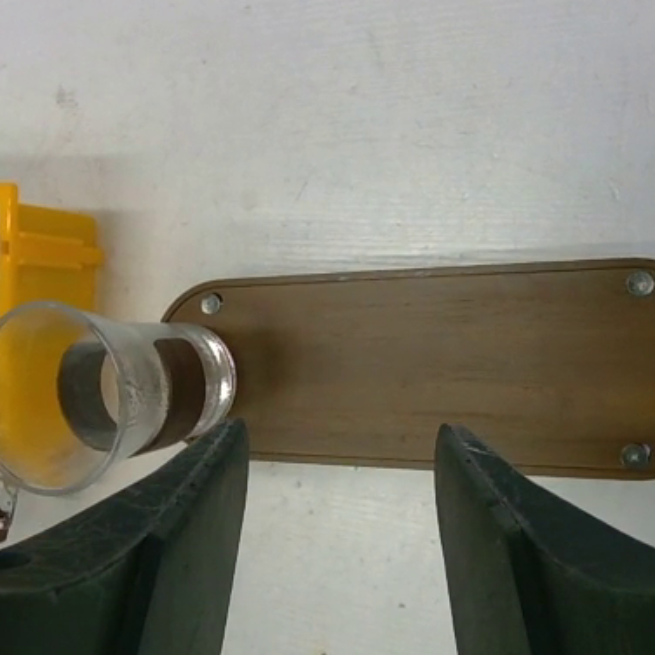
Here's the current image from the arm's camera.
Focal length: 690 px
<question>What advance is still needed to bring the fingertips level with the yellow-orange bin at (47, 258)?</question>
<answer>8.4 in.</answer>
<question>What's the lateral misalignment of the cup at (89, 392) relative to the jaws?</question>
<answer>5.2 in to the left.</answer>
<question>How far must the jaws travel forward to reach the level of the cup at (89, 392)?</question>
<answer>5.1 in.</answer>
